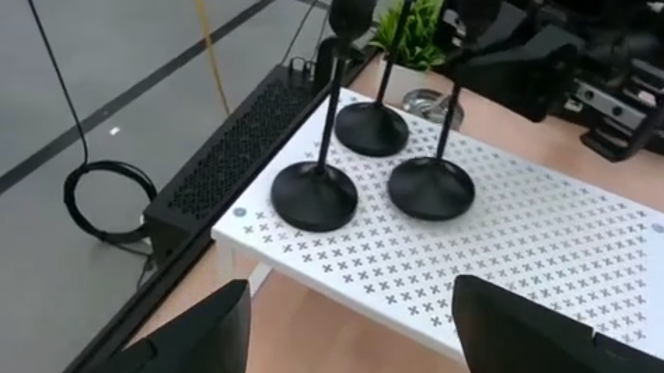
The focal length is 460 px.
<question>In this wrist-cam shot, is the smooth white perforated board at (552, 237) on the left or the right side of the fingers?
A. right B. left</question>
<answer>A</answer>
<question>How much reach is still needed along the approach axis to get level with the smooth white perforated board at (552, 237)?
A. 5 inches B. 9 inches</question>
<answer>B</answer>
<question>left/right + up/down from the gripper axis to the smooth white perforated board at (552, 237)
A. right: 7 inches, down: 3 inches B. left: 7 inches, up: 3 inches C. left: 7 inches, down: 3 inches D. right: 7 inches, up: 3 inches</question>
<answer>A</answer>
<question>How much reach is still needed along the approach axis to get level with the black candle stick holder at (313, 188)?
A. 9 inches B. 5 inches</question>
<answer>A</answer>
